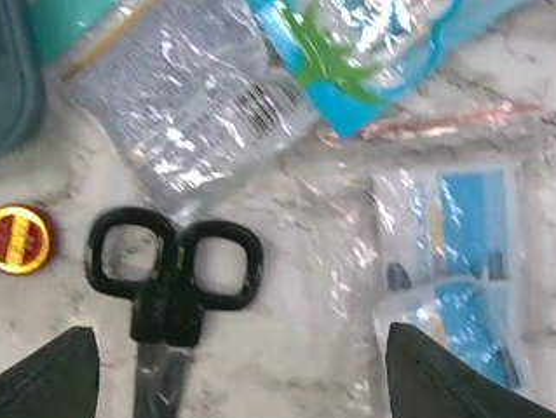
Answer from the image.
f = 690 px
d(the spot at pixel x=178, y=65, the scissors @ x=162, y=288): 7.7 cm
the scissors @ x=162, y=288 rearward offset from the spot at pixel x=91, y=371: 9.9 cm
the spot at pixel x=225, y=289–the spot at pixel x=291, y=75 distance: 8.0 cm
